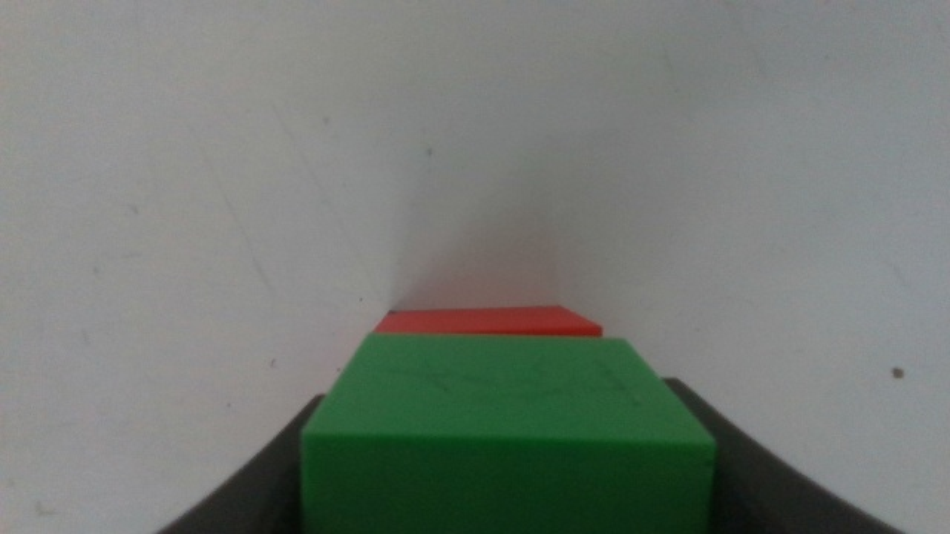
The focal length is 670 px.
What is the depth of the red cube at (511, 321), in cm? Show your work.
Physical size ≈ 5.8 cm
Endpoints: (382, 321), (591, 321)
Size in the image = 591 - 382 = 209 px
Distance from the camera = focal length × physical size / size in the image = 670 × 5.8 / 209 = 18.6 cm
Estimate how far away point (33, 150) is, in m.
0.182
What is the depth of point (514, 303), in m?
0.194
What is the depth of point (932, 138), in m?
0.199
